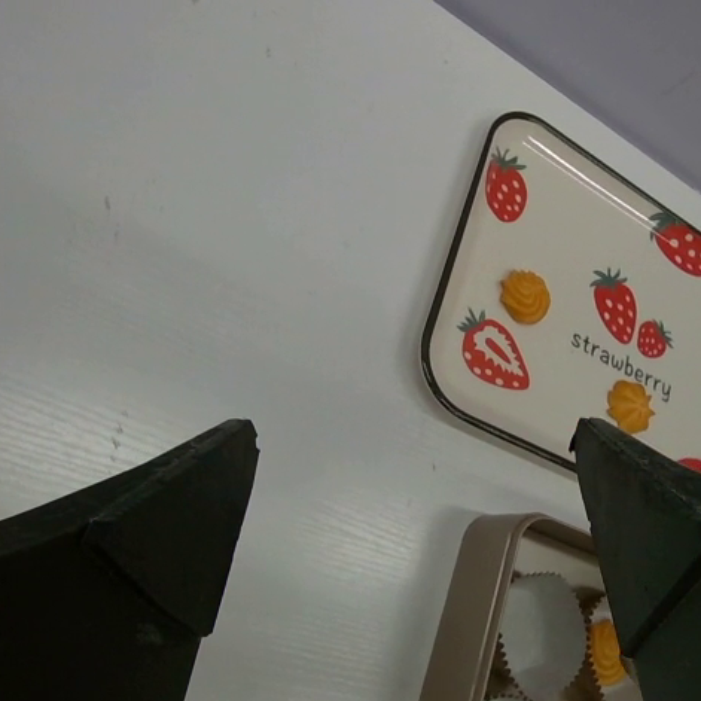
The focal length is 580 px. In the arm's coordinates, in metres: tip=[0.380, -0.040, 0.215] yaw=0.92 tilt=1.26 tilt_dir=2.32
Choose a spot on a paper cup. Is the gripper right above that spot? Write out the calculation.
Paper cup: at (543, 621)
Going straight down, the gripper lands at: (260, 499)
Error right in the picture ≈ 0.179 m
Error up in the picture ≈ -0.068 m
Picture right, in the arm's axes = (cos(yaw), sin(yaw)) = (cos(0.92), sin(0.92)) = (0.606, 0.796)
Picture up, in the arm's axes = (-sin(yaw), cos(yaw)) = (-0.796, 0.606)
Move = error right * picture right + error up * picture up = 0.179 * (0.606, 0.796) + (-0.068) * (-0.796, 0.606) = (0.163, 0.101) m
New position = tip + move = (0.380, -0.040) + (0.163, 0.101) = (0.543, 0.061) m
Length of the move = sqrt(0.163^2 + 0.101^2) = 0.192 m
Lined up (within 0.02 m)? 0.192 >= 0.02, so no
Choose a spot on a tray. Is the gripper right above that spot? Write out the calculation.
Tray: at (584, 304)
Going straight down, the gripper lands at: (260, 499)
Error right in the picture ≈ 0.234 m
Error up in the picture ≈ 0.161 m
Picture right, in the arm's axes = (cos(yaw), sin(yaw)) = (cos(0.92), sin(0.92)) = (0.606, 0.796)
Picture up, in the arm's axes = (-sin(yaw), cos(yaw)) = (-0.796, 0.606)
Move = error right * picture right + error up * picture up = 0.234 * (0.606, 0.796) + 0.161 * (-0.796, 0.606) = (0.014, 0.284) m
New position = tip + move = (0.380, -0.040) + (0.014, 0.284) = (0.394, 0.244) m
Length of the move = sqrt(0.014^2 + 0.284^2) = 0.284 m
Lined up (within 0.02 m)? 0.284 >= 0.02, so no
